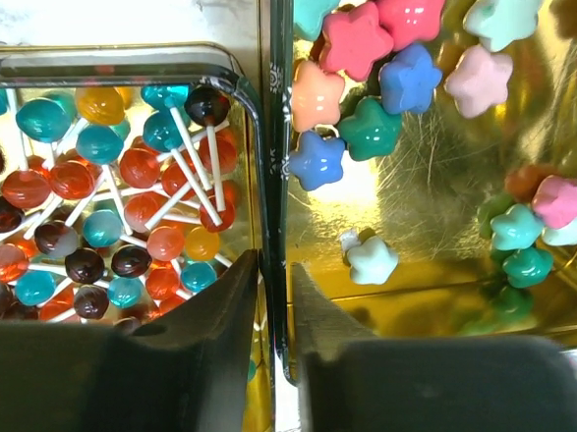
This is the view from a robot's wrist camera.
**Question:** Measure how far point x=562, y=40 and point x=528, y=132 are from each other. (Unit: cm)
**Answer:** roughly 3.6 centimeters

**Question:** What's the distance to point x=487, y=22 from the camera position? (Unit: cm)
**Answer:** Maybe 12.7 centimeters.

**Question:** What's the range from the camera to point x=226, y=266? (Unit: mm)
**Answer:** 172 millimeters or so.

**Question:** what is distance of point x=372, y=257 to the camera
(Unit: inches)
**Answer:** Roughly 6.7 inches from the viewpoint.

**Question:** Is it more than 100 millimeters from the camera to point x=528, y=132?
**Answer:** yes

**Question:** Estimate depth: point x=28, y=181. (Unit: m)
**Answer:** It's about 0.132 meters away.

